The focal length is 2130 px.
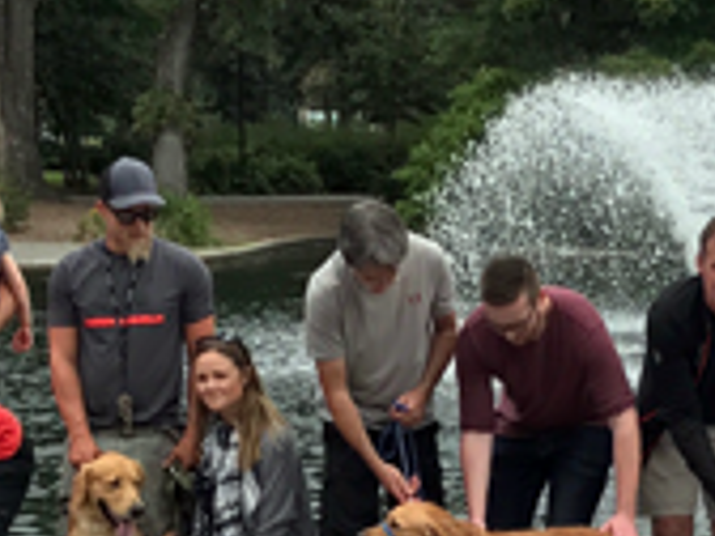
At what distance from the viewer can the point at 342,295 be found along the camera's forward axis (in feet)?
24.7

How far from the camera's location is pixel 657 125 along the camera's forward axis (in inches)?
1514

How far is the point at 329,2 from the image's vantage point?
52458 millimetres

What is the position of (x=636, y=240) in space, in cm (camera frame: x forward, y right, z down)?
(3653, 479, -47)

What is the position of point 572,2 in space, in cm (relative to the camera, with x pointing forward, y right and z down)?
(4610, 464, -572)

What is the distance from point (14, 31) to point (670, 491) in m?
36.9

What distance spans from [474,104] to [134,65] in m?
15.4

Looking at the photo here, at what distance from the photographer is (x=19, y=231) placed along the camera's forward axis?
37886 mm

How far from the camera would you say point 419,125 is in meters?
55.2

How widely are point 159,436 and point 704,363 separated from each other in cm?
198

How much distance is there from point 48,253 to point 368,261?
26621mm

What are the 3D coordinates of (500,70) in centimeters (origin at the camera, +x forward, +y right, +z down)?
(4518, 302, -418)

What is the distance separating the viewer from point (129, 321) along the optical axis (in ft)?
25.1

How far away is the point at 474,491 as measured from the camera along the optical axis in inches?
293

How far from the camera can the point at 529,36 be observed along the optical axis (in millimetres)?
46901

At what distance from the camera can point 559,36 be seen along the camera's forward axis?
153 feet
